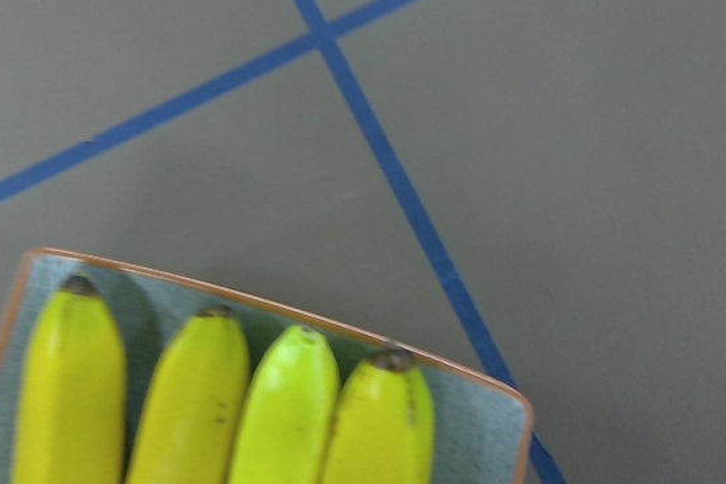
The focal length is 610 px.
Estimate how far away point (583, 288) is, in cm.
29.7
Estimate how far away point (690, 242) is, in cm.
29.7
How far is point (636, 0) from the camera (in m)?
0.318
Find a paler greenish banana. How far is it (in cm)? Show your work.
Position in the image: (283, 429)
Edge pixels: (245, 404), (329, 422)
Span in pixels = √((329 − 245)² + (422 − 404)²) = 86 px
Actual span ≈ 3.2 cm
Depth = focal length × actual span ÷ span in pixels = 610 × 3.2 ÷ 86 = 22.7 cm
